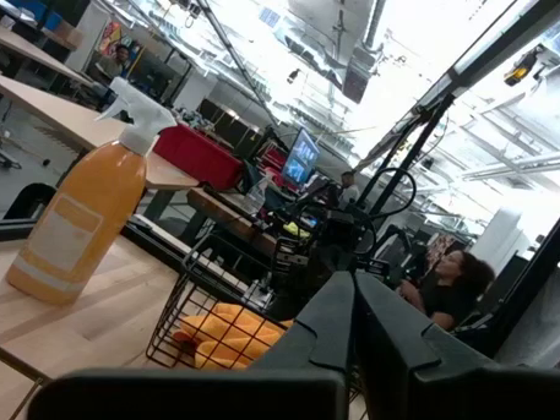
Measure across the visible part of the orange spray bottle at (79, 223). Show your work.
Physical span ~ 25.9 cm
Endpoints: (39, 297), (149, 98)
Apparent span = sqrt((149 - 39)**2 + (297 - 98)**2) = 227 px
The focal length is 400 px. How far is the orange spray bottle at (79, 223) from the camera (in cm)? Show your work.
Depth = focal length * physical span / apparent span = 400 * 25.9 / 227 = 45.6 cm
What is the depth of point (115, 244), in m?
0.721
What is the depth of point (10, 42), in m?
2.748
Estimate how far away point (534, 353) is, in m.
2.968
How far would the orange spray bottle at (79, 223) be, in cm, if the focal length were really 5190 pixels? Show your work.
Depth = focal length * physical span / apparent span = 5190 * 25.9 / 227 = 592.2 cm
